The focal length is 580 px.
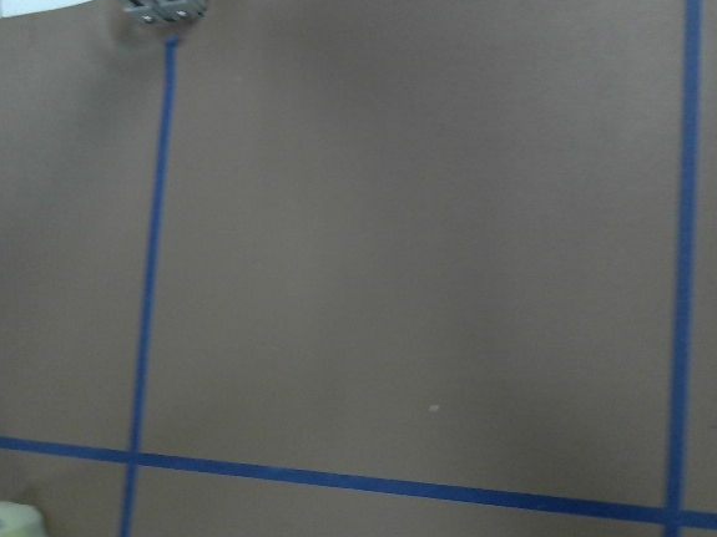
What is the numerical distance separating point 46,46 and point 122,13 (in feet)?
0.281

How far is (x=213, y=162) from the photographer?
474mm

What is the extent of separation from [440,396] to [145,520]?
0.257m

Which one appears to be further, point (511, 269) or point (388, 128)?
point (388, 128)

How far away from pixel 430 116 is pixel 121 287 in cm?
29.0

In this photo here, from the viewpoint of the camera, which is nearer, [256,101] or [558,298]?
[558,298]

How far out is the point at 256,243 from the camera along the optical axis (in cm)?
45.6

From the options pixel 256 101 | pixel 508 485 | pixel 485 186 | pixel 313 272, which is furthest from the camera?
pixel 256 101

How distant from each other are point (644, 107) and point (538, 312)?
0.509ft

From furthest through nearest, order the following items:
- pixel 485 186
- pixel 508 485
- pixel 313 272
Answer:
pixel 313 272
pixel 485 186
pixel 508 485

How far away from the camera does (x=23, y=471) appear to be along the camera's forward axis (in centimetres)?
49.0

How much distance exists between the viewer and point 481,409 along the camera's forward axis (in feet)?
1.301

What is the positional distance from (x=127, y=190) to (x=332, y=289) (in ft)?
0.674

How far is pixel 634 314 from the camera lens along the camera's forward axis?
1.238ft

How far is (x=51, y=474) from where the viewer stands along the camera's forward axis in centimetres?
48.2

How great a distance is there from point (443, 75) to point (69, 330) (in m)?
0.376

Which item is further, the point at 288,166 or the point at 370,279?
the point at 288,166

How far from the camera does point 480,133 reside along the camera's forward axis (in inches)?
16.45

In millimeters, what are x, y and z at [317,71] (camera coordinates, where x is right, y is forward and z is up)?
(-33, 458, 156)

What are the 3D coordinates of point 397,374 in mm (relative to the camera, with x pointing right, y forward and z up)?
(28, 415, -77)

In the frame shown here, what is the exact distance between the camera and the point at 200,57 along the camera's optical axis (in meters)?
0.489

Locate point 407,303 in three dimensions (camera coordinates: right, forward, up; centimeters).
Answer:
(3.5, 41.9, -2.5)

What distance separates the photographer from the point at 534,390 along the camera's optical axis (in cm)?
38.9
